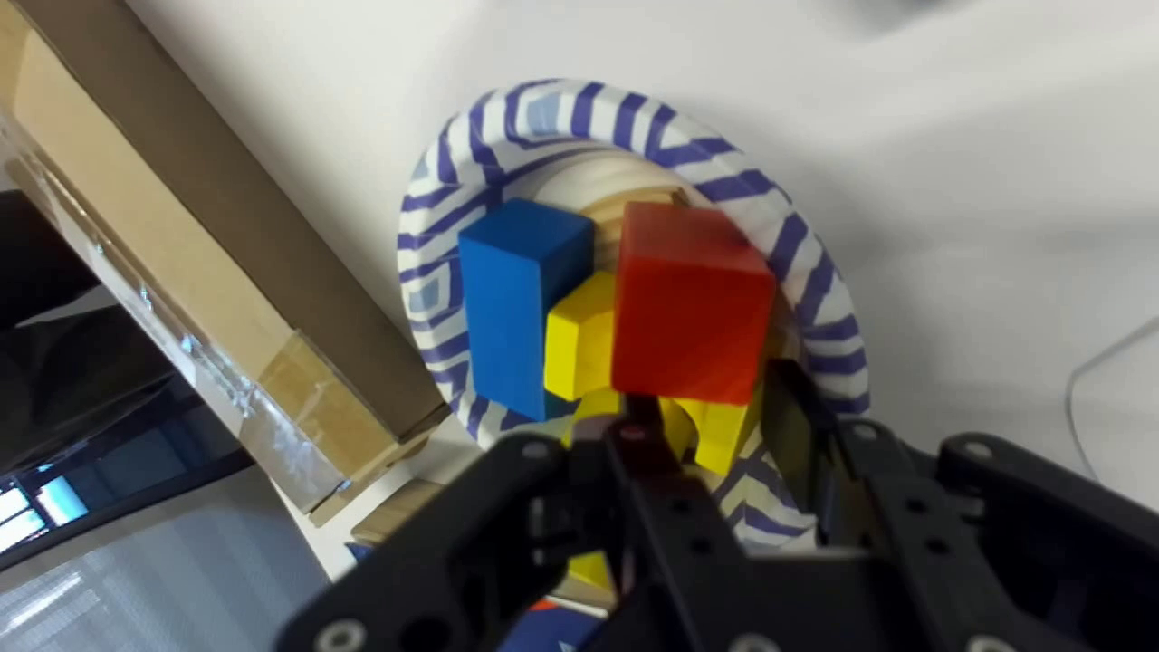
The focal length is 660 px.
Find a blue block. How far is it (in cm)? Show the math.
Position in the image: (507, 318)
Opposite edges: (495, 402), (536, 203)
Size in pixels = √((536 - 495)² + (402 - 203)²) = 203 px
Real size ≈ 6.3 cm
Depth = focal length × real size / size in pixels = 660 × 6.3 / 203 = 20.5 cm
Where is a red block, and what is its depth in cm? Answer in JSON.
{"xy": [693, 311], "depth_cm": 14.2}
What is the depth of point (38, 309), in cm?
100.8
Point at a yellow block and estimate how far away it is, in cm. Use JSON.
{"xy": [724, 438], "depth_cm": 16.5}
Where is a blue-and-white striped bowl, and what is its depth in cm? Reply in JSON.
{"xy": [426, 263], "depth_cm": 20.2}
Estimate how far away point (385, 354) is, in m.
0.277
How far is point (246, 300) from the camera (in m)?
0.239
